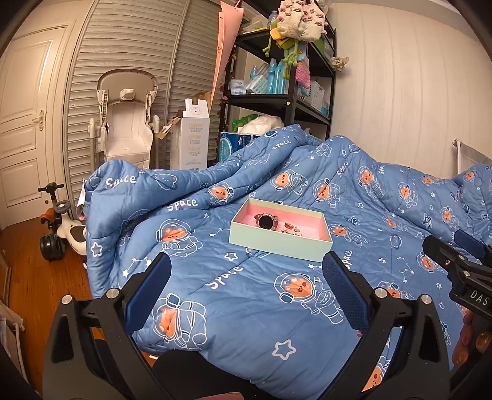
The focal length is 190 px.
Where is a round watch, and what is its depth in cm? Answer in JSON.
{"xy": [267, 221], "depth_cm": 42.6}
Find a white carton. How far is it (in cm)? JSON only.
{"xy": [190, 131], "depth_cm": 66.8}
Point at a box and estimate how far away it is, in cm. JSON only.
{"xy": [311, 246], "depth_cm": 32.9}
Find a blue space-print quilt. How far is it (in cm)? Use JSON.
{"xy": [265, 317], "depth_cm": 20.3}
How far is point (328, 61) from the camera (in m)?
1.08
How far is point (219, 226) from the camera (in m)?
0.41
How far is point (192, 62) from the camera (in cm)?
138.3
